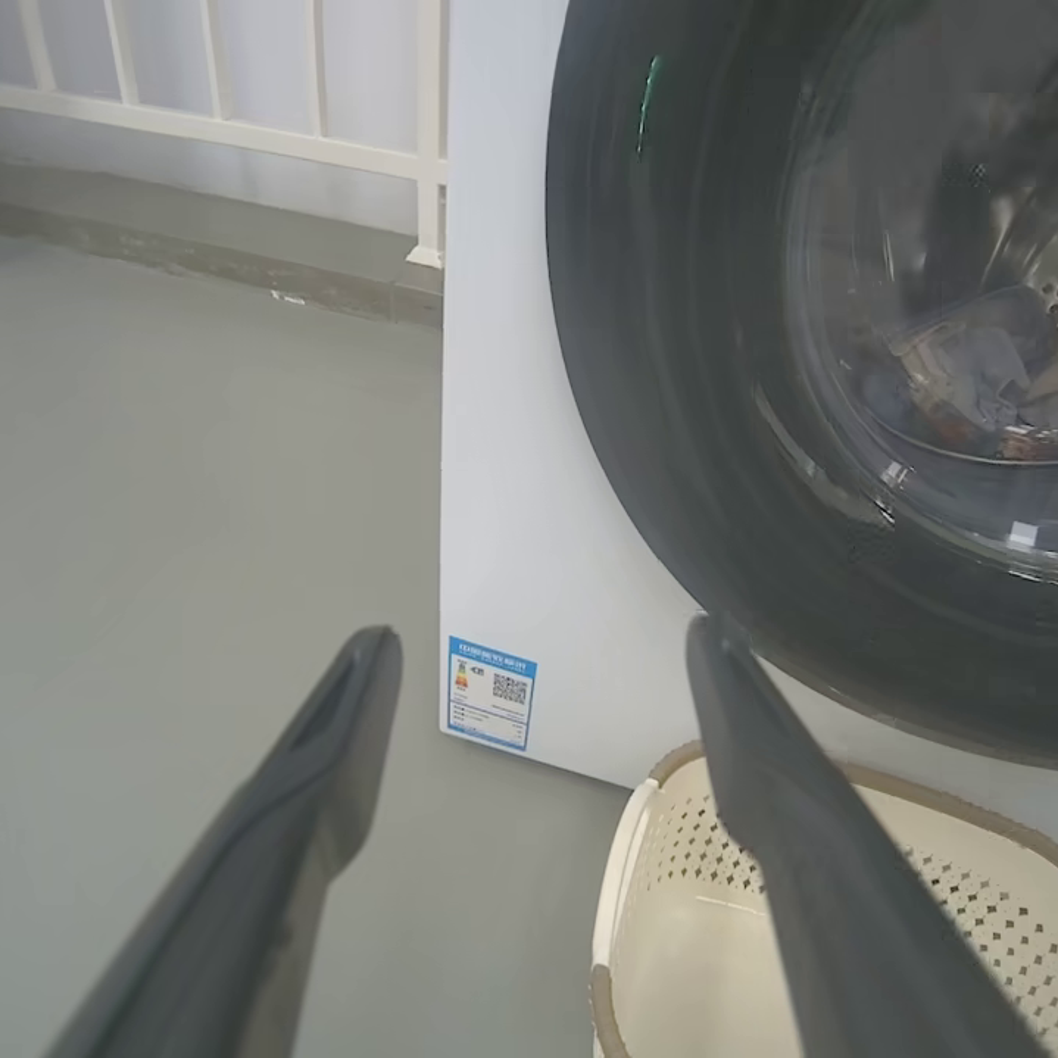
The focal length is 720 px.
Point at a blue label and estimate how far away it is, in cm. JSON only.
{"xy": [493, 689], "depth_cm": 51.6}
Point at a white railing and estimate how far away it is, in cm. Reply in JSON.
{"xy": [221, 121], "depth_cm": 101.4}
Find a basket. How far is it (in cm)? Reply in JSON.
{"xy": [1010, 941], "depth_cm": 42.6}
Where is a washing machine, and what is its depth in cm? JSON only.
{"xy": [536, 486], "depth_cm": 40.1}
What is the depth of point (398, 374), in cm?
100.6
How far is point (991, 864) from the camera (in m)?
0.421
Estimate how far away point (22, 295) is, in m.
1.052
